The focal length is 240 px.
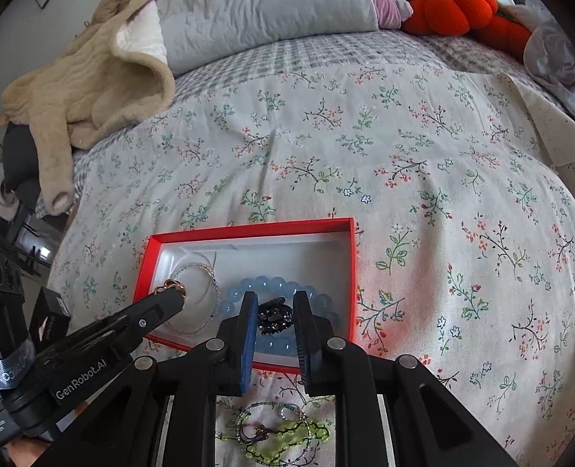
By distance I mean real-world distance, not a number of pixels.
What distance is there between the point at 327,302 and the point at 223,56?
695 mm

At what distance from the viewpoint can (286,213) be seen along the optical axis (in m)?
0.229

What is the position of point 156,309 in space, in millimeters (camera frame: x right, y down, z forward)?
(-83, 48, 129)

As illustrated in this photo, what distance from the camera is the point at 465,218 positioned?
0.570 ft

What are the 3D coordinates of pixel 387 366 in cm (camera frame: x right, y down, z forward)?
(3.5, 4.5, 6.7)

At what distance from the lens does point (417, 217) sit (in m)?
0.191

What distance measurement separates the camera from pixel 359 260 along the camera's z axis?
190 mm

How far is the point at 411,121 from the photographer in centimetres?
27.2

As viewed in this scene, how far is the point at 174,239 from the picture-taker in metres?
0.200

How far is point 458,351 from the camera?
0.422 ft

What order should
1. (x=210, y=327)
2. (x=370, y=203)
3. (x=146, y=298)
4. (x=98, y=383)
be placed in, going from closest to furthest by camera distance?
(x=98, y=383) < (x=146, y=298) < (x=210, y=327) < (x=370, y=203)

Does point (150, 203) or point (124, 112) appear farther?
point (124, 112)

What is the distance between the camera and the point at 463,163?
0.656 feet

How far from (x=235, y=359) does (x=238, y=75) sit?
463mm

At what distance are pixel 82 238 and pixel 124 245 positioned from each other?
7.29 inches

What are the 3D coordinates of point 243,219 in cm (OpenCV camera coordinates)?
(-4.5, -1.5, 24.1)

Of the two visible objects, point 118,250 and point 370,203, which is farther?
point 118,250

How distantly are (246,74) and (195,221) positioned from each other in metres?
0.304

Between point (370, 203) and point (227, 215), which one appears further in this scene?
point (227, 215)

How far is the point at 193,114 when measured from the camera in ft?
1.193

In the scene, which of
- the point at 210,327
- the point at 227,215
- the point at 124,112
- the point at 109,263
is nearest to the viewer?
the point at 210,327

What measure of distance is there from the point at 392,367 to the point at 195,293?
0.163 metres

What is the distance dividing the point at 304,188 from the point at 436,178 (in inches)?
5.41
